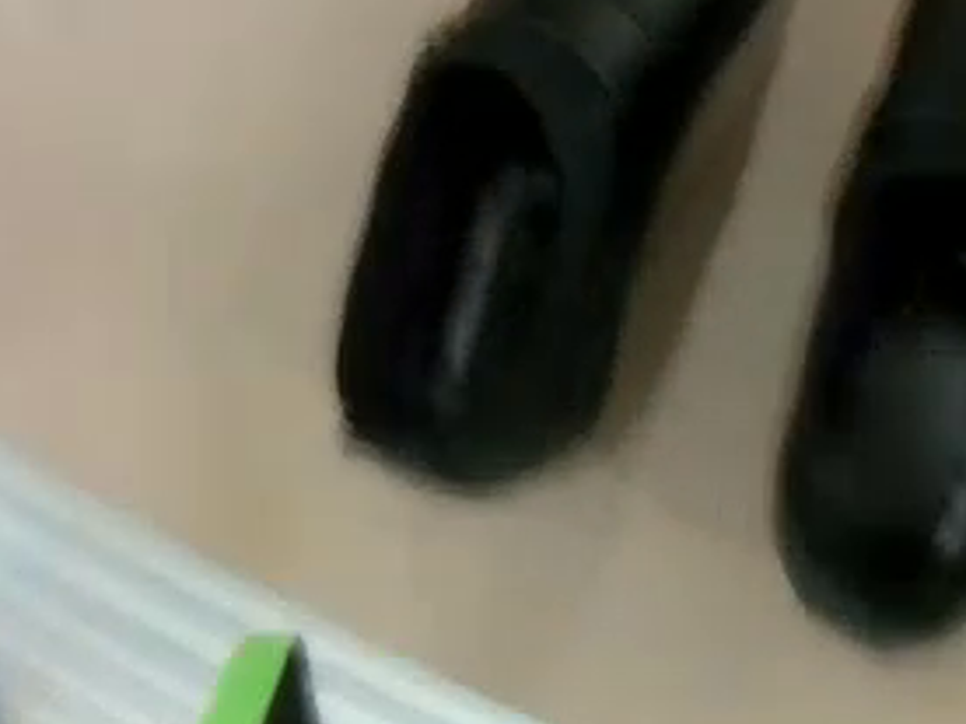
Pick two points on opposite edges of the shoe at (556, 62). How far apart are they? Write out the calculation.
Real span ≈ 7.2 cm
Edges: (453, 21), (691, 116)
Span in the image = √((691 - 453)² + (116 - 21)²) = 256 px
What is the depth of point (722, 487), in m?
0.40
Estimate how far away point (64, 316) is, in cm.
47.2
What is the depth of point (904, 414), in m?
0.32
